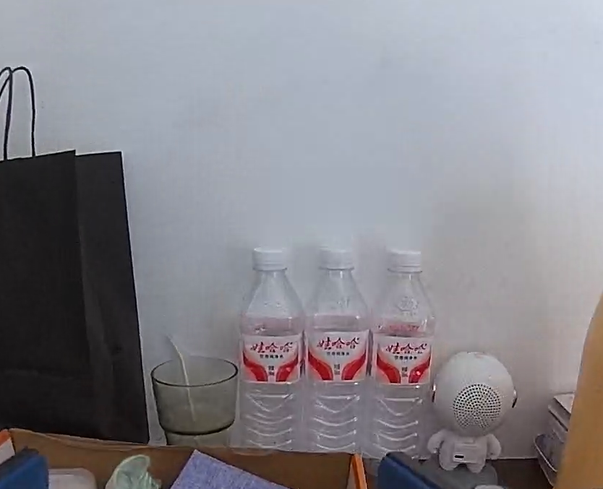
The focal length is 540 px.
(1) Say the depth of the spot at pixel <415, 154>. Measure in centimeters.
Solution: 51 centimeters
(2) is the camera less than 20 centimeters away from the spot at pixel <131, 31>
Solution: no
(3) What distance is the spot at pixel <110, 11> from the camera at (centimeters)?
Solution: 51 centimeters
